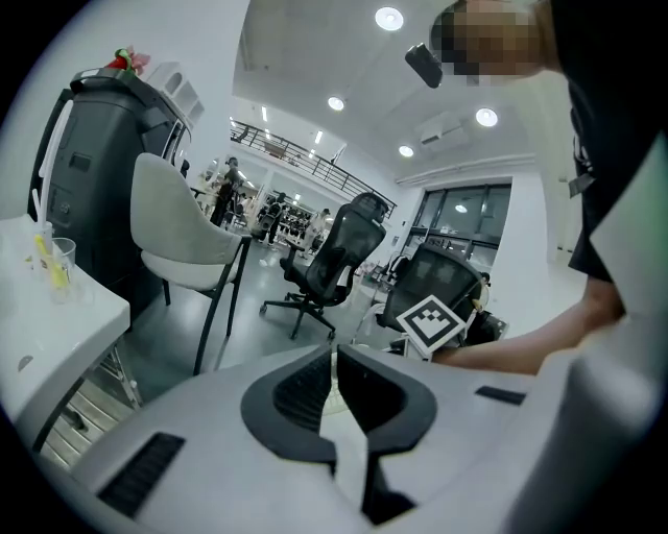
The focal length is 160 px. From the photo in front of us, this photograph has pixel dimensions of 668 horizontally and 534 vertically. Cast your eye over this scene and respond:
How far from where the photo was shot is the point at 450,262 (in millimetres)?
833

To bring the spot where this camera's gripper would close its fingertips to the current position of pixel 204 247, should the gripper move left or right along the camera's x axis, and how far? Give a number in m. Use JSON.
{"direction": "left", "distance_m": 0.396}

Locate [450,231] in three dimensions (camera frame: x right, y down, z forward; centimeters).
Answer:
(370.2, -112.0, 423.4)

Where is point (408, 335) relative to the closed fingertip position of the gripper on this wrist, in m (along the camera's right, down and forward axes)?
(0.087, 0.033, 0.067)

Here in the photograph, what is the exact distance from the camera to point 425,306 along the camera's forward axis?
0.193 meters

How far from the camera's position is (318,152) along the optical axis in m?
5.687

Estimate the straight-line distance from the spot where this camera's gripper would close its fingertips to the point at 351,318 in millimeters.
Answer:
1910

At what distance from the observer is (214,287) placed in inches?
20.30

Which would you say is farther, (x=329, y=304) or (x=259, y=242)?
(x=259, y=242)

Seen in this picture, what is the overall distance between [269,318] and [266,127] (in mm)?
7158

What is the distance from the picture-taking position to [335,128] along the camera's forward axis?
481.0 cm

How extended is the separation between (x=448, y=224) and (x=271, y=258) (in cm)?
543.5

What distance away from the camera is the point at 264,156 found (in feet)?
14.887

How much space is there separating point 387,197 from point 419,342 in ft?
23.985

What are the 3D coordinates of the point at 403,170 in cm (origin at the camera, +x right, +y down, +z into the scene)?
(309.7, -422.7, 595.6)

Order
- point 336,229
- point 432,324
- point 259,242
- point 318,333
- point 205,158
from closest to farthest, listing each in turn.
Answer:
1. point 432,324
2. point 336,229
3. point 318,333
4. point 205,158
5. point 259,242

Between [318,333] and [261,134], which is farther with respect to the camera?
[261,134]

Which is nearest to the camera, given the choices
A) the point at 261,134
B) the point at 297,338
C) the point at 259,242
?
the point at 297,338

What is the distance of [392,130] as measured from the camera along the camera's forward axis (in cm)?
437.5

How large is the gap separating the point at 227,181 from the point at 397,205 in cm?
639.4

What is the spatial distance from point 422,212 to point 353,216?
6080 mm

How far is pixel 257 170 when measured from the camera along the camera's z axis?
4.841 metres

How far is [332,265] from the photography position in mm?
1113

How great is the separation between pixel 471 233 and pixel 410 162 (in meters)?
3.791

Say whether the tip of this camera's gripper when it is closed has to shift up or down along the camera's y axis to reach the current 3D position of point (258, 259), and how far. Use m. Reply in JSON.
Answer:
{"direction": "up", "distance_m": 0.181}

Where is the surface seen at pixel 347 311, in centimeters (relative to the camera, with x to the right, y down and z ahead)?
(19.3, 61.4, 209.1)

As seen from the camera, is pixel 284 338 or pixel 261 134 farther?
pixel 261 134
